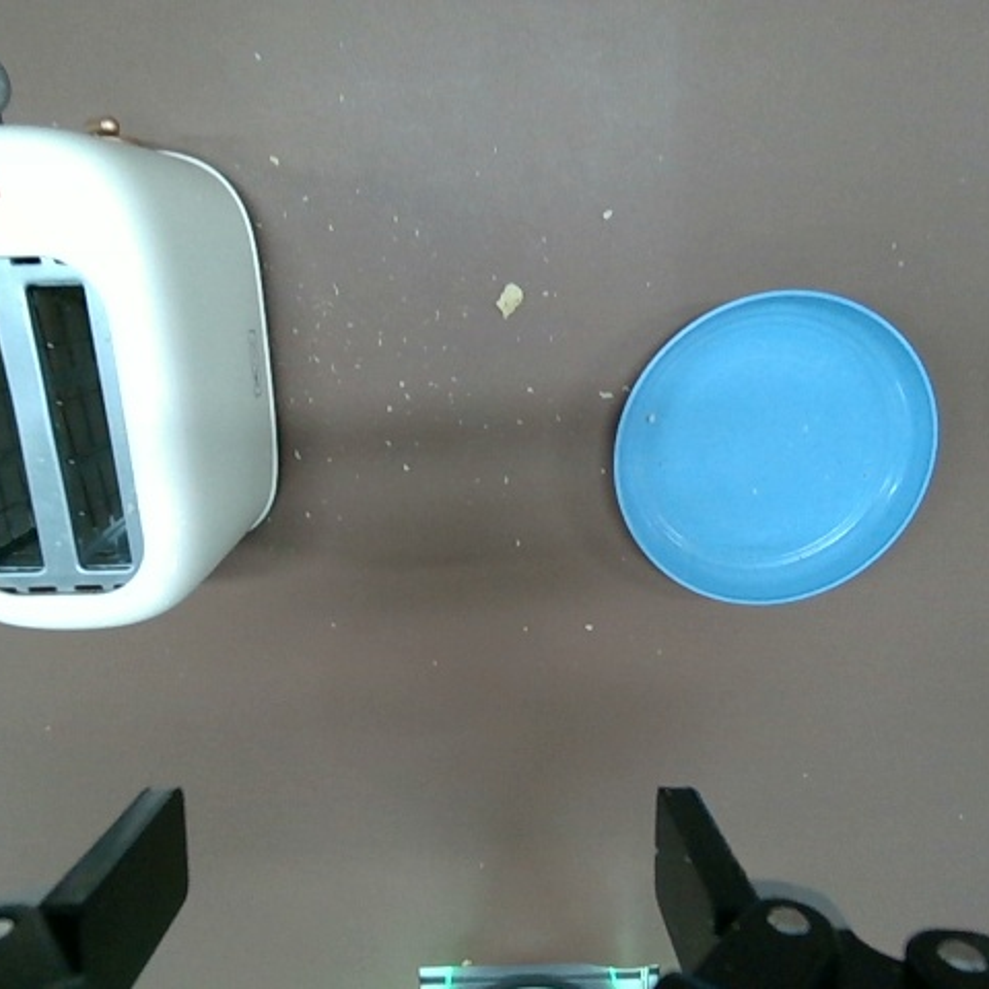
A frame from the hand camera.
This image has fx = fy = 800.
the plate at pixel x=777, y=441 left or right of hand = right
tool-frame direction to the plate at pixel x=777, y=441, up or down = up
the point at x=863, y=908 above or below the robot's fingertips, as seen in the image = below
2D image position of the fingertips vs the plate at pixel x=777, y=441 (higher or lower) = lower
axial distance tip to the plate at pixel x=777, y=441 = 35.0 cm
